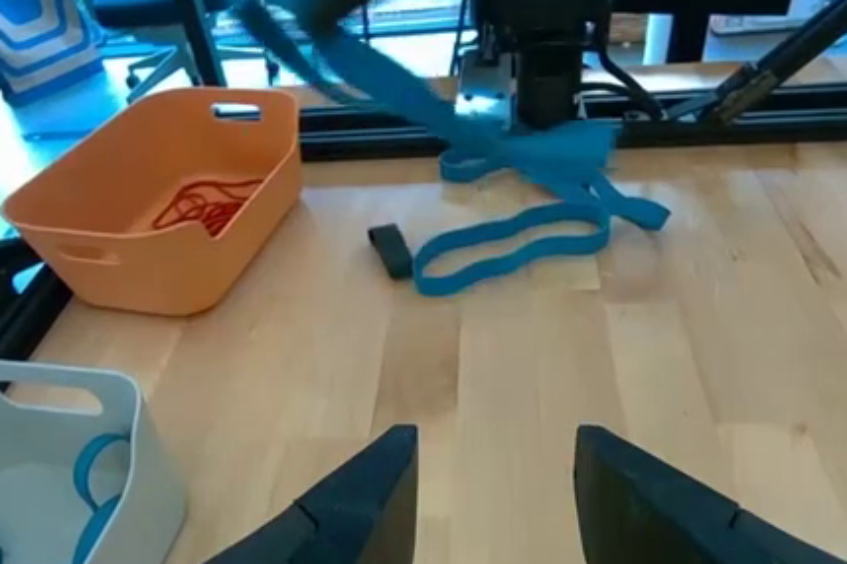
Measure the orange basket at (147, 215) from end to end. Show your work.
Physical span ≈ 21.5 cm
Edges: (67, 284), (297, 110)
Apparent span = √((297 - 67)² + (284 - 110)²) = 288 px
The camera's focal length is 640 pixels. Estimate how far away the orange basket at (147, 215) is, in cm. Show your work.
Depth = focal length · physical span / apparent span = 640 · 21.5 / 288 = 47.8 cm
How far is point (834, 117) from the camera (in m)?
0.529
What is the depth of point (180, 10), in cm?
192.1
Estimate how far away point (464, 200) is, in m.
0.507
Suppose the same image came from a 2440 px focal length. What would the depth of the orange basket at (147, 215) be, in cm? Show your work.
Depth = focal length · physical span / apparent span = 2440 · 21.5 / 288 = 182.2 cm
